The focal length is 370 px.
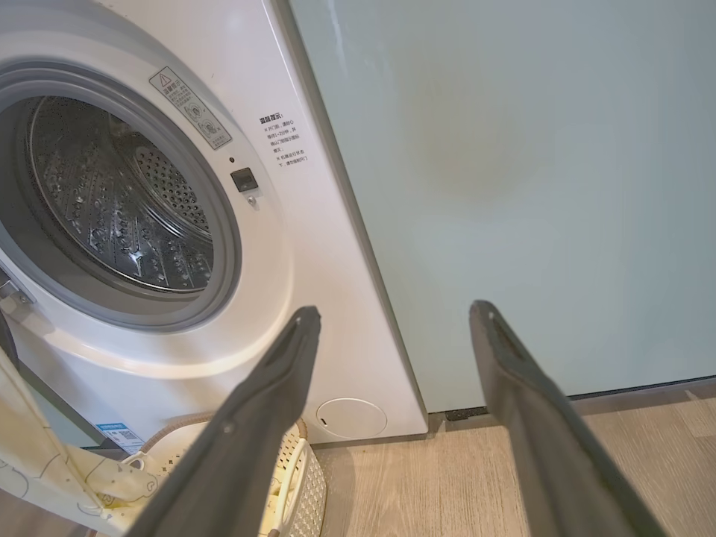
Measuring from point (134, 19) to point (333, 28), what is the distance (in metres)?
0.164

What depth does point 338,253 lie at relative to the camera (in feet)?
1.319

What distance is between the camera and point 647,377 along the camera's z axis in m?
0.448

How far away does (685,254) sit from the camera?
0.345 m

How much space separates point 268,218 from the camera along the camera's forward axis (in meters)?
0.412

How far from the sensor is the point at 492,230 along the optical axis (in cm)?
35.9

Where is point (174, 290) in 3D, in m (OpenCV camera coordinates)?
(-0.265, 0.033, 0.556)

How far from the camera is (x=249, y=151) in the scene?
372 millimetres

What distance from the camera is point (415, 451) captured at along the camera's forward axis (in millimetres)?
582

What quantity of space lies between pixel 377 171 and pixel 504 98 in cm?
12.7

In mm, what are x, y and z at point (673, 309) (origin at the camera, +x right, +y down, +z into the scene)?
(373, 49, 383)

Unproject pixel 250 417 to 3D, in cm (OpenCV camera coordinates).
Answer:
(-2.0, 2.9, 7.2)

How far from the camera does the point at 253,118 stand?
335 mm

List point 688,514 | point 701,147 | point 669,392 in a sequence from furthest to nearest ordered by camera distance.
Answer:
point 669,392
point 688,514
point 701,147

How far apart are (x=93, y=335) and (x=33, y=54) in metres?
0.381

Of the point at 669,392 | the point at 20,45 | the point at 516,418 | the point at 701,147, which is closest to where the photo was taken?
the point at 516,418

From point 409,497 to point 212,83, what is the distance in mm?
576

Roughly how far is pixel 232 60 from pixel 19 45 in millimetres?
211

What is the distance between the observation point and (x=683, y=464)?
16.98 inches

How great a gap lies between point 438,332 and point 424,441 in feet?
0.828

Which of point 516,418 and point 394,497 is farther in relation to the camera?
point 394,497

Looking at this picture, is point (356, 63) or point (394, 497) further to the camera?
point (394, 497)

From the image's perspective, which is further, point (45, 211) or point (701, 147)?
point (45, 211)
